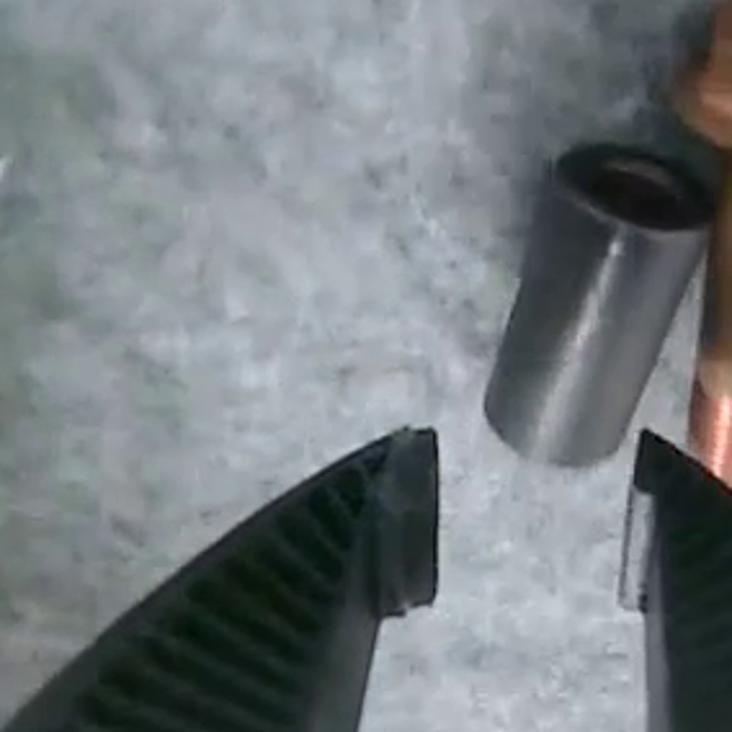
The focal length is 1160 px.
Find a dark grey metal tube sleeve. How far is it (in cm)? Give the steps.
Location: (591, 308)
Endpoints: (535, 461), (649, 148)
Apparent size = sqrt((649 - 535)**2 + (461 - 148)**2) = 333 px
Physical size ~ 3.9 cm
Distance = focal length * physical size / apparent size = 1160 * 3.9 / 333 = 13.6 cm
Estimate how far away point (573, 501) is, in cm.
16.3
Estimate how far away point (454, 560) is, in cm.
16.8
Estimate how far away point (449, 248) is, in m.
0.14
